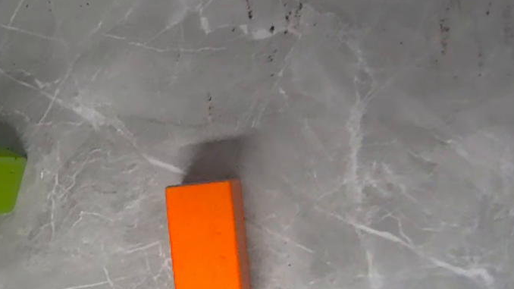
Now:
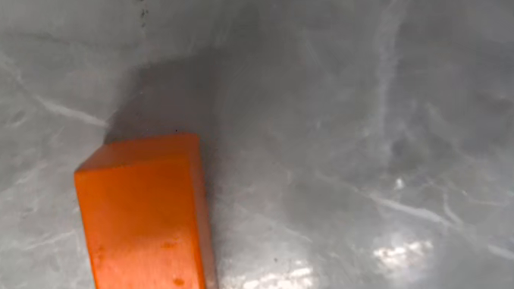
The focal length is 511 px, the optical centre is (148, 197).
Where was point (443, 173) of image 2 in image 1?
[397, 208]
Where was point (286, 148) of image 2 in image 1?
[295, 190]
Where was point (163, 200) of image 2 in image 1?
[215, 204]
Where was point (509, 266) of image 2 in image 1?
[449, 274]
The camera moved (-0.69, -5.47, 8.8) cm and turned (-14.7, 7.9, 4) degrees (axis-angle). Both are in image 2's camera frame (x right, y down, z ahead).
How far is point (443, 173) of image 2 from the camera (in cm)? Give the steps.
Match in image 1: (397, 208)
Lens distortion: small
Without the rotation = (397, 208) rotated by (14.7, -7.9, -4) degrees = (316, 63)
Disparity in x = 316 - 443 = -127 px
Pixels from centre = 316 - 148 = 168 px
Depth = (focal length * move right - pixels from centre * move ahead) / disparity = (511 * (-0.69) - 168 * 8.8) / (-127) = (-352.59 - 1478.4) / (-127) = -1830.99 / (-127) = 14.4 cm
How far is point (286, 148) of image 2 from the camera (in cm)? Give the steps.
Match in image 1: (295, 190)
Lens distortion: small
Without the rotation = (295, 190) rotated by (14.7, -7.9, -4) degrees = (220, 49)
Disparity in y = 49 - 148 = -99 px
Pixels from centre = 49 - 197 = -148 px
Depth = (focal length * move down - pixels from centre * move ahead) / disparity = (511 * (-5.47) - (-148) * 8.8) / (-99) = (-2795.17 - (-1302.4)) / (-99) = -1492.77 / (-99) = 15.1 cm
